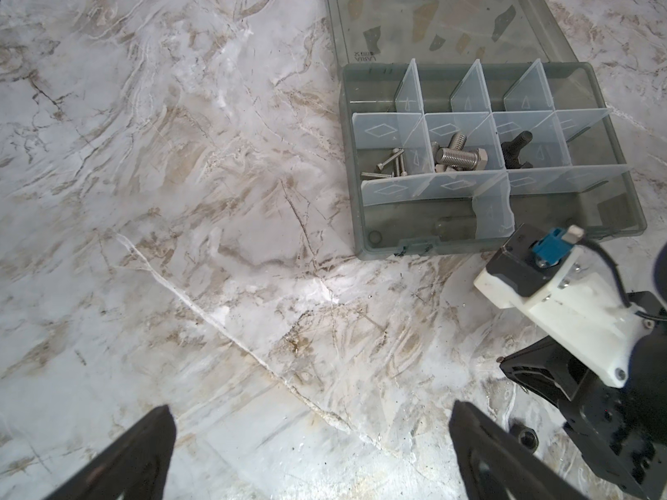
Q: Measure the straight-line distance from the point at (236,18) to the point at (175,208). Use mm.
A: Roughly 251 mm.
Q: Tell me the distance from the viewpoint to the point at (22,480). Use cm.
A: Roughly 21.7 cm.
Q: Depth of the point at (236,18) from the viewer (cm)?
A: Roughly 36.8 cm.
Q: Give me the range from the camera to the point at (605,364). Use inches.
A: Roughly 6.5 in.
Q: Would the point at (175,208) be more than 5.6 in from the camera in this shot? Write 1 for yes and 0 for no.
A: 1
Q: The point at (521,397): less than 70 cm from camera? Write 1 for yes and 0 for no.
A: 1
